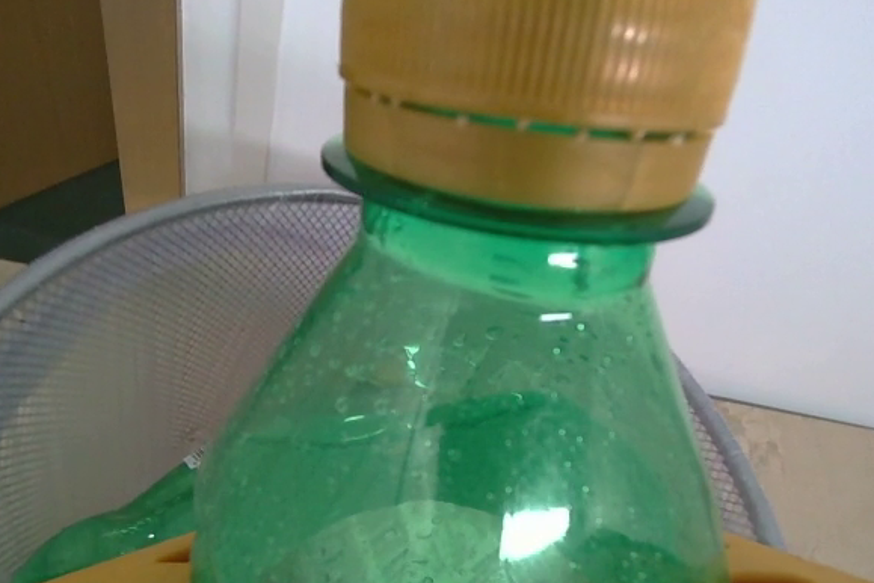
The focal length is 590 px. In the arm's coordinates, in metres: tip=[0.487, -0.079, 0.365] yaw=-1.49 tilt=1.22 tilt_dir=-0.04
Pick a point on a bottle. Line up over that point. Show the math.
Bottle: pixel (455, 503)
Going straight down, the gripper lands at: (438, 547)
Error right in the image ≈ -0.011 m (measured in the arm's xy plane; from this camera angle, the point appears right of the landing spot)
Error up in the image ≈ -0.013 m (measured in the arm's xy plane; from this camera angle, the point appears above the landing spot)
Image right, in the arm's axes = (cos(yaw), sin(yaw)) = (cos(-1.49), sin(-1.49)) = (0.081, -0.997)
Image up, in the arm's axes = (-sin(yaw), cos(yaw)) = (0.997, 0.081)
Move = error right × image right + error up × image up = -0.011 × (0.081, -0.997) + (-0.013) × (0.997, 0.081) = (-0.014, 0.010) m
New position = tip + move = (0.487, -0.079) + (-0.014, 0.010) = (0.473, -0.069) m
Length of the move = √((-0.014)² + 0.010²) = 0.017 m
Lined up before the move (within 0.02 m)? 0.017 < 0.02, so yes
